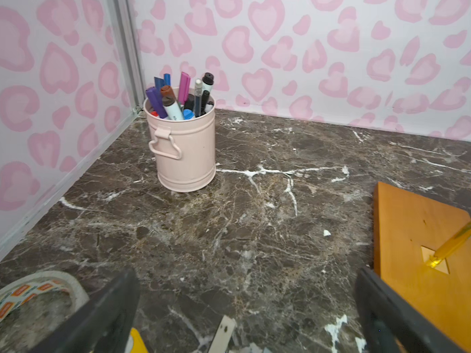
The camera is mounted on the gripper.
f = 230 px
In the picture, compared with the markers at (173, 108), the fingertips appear lower.
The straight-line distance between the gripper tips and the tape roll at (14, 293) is 0.251 m.
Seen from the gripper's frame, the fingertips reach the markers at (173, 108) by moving 0.083 m to the left, 0.014 m up and 0.188 m forward.
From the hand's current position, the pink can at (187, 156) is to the left.
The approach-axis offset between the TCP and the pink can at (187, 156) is 0.201 m.
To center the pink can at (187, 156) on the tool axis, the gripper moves 0.077 m to the left and 0.052 m down.
